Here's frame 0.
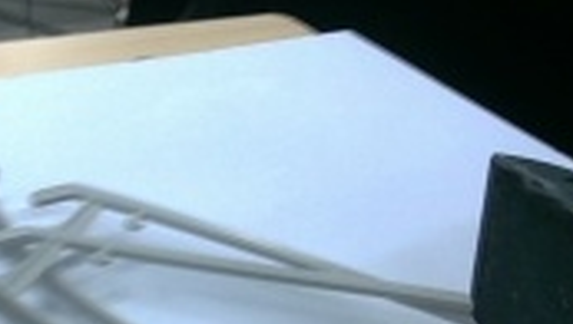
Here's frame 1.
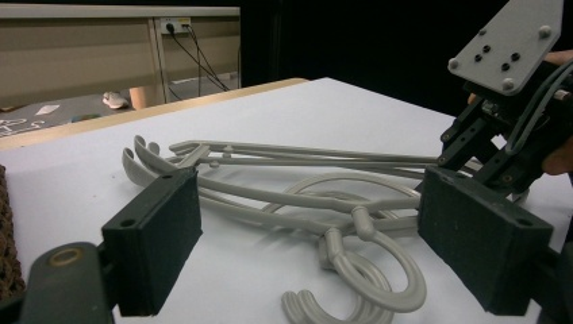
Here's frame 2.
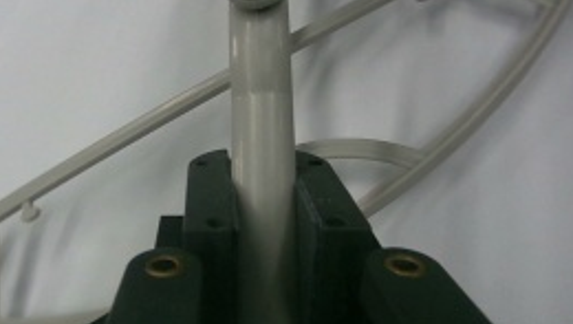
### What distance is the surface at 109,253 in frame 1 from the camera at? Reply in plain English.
Approximately 2.6 inches.

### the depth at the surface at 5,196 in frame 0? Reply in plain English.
It's about 15.9 inches away.

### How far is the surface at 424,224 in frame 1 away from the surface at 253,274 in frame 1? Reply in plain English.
Estimated: 6.3 inches.

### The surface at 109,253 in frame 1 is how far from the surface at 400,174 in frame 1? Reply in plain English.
Looks like 12.0 inches.

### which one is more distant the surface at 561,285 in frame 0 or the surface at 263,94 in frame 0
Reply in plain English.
The farther one is the surface at 263,94 in frame 0.

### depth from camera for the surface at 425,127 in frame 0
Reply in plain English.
The depth is 25.4 inches.

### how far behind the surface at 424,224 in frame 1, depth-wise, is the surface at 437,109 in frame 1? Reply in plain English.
34.7 inches behind.

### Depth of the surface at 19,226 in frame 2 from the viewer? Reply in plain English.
It's 10.0 inches away.

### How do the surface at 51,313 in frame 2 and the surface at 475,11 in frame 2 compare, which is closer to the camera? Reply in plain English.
Looks like the surface at 51,313 in frame 2.

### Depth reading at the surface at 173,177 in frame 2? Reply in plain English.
I'd estimate 9.8 inches.

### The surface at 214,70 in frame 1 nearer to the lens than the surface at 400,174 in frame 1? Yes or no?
no

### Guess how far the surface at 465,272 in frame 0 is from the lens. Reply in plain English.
I'd say 18.9 inches.

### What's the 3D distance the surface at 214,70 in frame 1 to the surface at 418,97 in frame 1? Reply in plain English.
About 49.6 inches, straight-line.

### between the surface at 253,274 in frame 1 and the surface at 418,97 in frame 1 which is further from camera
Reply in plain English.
The surface at 418,97 in frame 1 is deeper.

